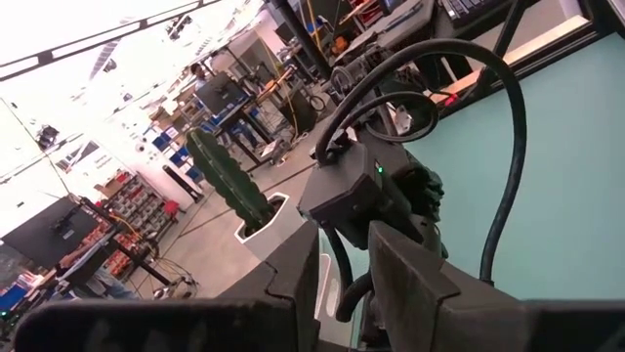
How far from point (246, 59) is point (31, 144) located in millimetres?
3339

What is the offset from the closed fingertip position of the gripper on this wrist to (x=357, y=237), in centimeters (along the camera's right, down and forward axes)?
(2.0, 2.2, 11.6)

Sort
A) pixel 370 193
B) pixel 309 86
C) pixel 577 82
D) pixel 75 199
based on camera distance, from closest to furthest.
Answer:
pixel 370 193
pixel 577 82
pixel 75 199
pixel 309 86

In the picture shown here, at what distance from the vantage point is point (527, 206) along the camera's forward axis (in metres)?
0.424

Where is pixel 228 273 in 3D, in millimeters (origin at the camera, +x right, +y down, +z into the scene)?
(-876, 941, 3164)

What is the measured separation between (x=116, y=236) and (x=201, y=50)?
3.245 m

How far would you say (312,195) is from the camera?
0.235m

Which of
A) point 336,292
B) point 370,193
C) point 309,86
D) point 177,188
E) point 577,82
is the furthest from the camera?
point 177,188

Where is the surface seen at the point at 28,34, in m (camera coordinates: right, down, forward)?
(-2.497, -1.258, 2.736)

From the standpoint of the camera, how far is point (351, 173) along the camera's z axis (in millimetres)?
222

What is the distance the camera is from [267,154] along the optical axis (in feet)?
16.168

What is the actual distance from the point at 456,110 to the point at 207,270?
11.227ft

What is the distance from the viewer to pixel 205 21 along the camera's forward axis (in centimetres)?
493.1

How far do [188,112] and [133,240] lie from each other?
8.020 ft

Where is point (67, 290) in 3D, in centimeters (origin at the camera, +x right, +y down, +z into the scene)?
(-225.4, 101.5, 285.0)

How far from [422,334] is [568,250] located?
38.6cm

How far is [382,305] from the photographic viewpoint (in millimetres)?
90

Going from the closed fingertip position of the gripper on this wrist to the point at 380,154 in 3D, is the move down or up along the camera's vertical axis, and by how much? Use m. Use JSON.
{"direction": "up", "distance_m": 0.044}

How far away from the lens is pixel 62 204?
9.955ft

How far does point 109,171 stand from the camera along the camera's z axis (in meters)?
5.060

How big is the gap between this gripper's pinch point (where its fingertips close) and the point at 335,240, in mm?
119

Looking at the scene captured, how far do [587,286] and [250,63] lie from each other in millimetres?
5193

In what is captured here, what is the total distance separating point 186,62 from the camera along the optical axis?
16.722ft

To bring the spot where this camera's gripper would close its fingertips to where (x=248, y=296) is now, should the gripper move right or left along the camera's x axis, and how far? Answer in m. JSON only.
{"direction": "left", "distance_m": 0.023}

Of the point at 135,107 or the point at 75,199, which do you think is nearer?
the point at 75,199

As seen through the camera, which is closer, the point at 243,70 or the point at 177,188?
the point at 243,70

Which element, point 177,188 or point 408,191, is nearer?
point 408,191
